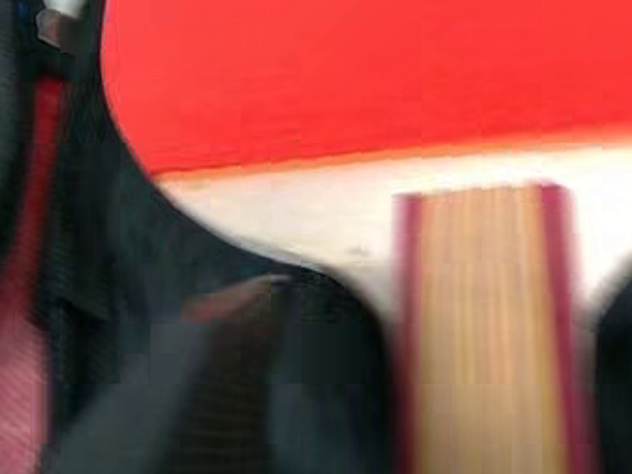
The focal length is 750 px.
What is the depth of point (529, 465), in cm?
10.3
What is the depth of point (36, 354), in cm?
15.4
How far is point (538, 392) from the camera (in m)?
0.108
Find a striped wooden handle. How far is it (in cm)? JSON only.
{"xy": [478, 439], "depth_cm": 10.5}
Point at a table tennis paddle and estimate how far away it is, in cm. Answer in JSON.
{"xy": [531, 8], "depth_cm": 14.3}
